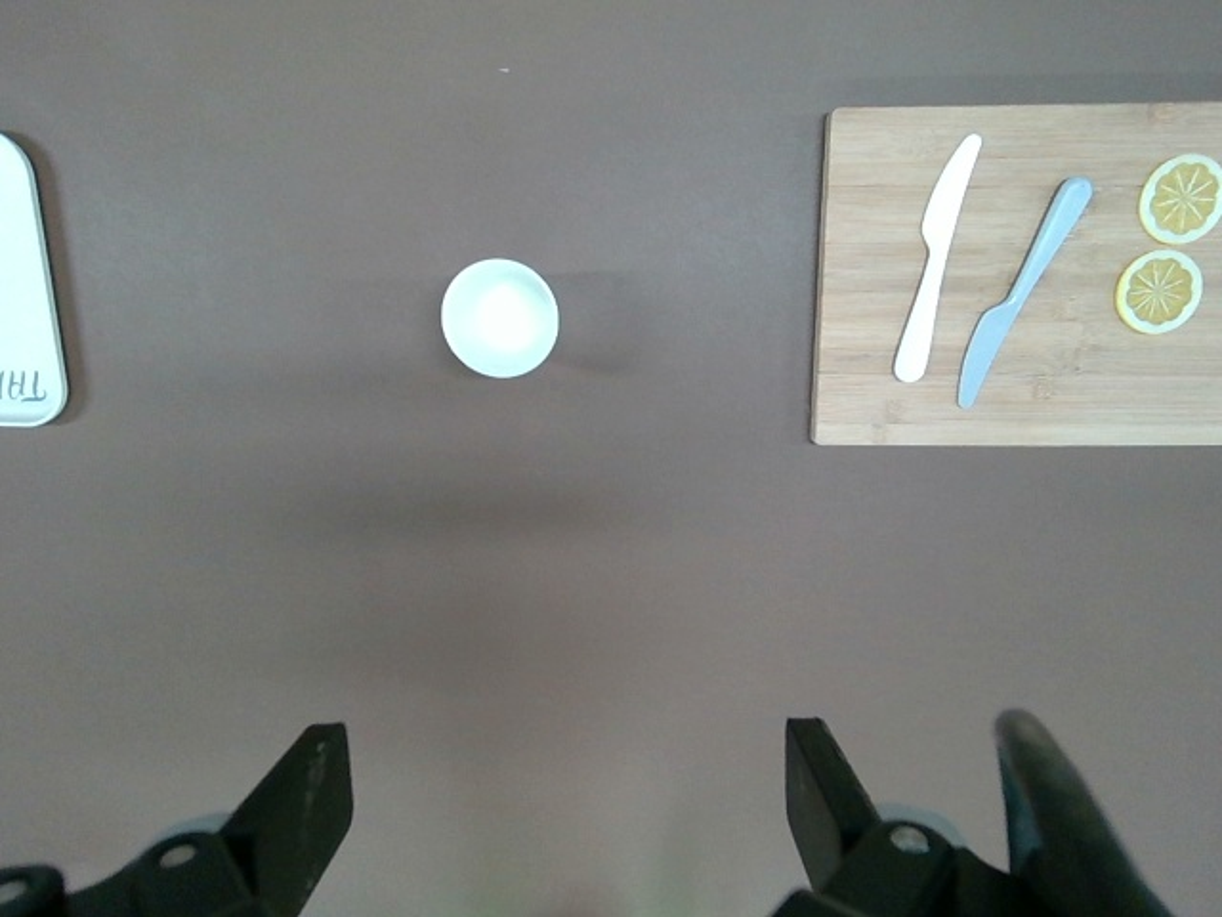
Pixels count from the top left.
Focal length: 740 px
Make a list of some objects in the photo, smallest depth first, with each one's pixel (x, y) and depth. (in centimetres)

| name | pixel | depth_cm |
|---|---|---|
| white cup | [499, 316] | 47.9 |
| light blue plastic knife | [1074, 195] | 50.4 |
| lemon slice | [1180, 201] | 50.8 |
| white plastic knife | [944, 207] | 51.2 |
| lemon slice | [1156, 293] | 52.2 |
| wooden cutting board | [1068, 371] | 53.8 |

